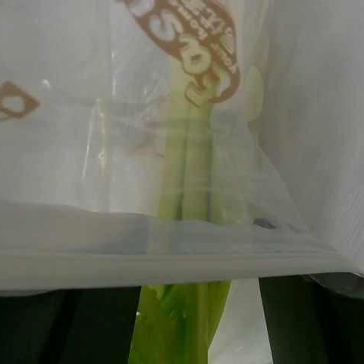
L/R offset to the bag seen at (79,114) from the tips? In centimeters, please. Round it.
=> left: 10
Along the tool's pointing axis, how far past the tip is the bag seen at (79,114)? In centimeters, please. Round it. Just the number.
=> 11
